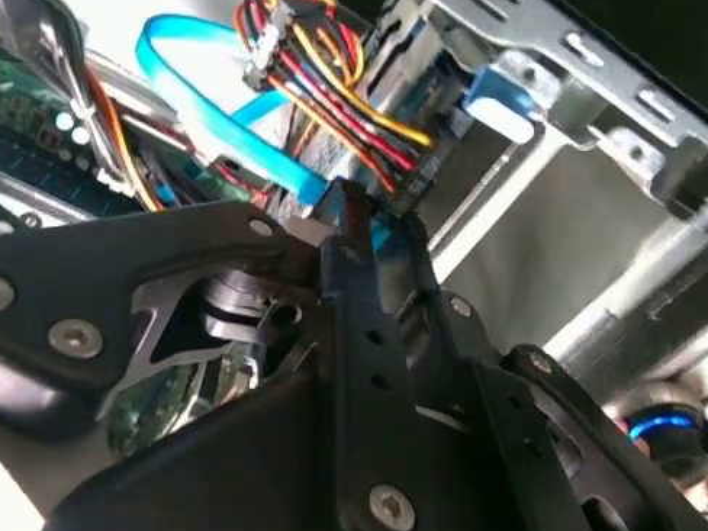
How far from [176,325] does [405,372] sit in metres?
0.042

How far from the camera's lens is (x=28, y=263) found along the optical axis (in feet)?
0.244

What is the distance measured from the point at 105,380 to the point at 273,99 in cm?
17.7

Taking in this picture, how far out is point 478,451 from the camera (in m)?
0.087

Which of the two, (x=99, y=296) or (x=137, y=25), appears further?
(x=137, y=25)

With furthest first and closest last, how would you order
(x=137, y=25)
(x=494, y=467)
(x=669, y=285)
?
(x=137, y=25), (x=669, y=285), (x=494, y=467)

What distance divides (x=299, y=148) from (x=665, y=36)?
0.468 feet

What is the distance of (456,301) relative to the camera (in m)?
0.127

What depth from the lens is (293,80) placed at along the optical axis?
141 millimetres

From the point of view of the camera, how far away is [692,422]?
409mm

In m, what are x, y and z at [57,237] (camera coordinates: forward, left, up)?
(0.081, 0.043, 0.004)

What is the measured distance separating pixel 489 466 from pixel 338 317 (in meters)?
0.031

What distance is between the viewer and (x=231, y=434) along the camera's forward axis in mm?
71

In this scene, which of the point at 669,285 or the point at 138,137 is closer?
the point at 669,285

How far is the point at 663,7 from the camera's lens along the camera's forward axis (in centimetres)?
11.1

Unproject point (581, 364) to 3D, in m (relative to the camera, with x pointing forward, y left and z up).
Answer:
(0.169, -0.066, -0.029)

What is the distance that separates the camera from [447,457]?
0.084 metres
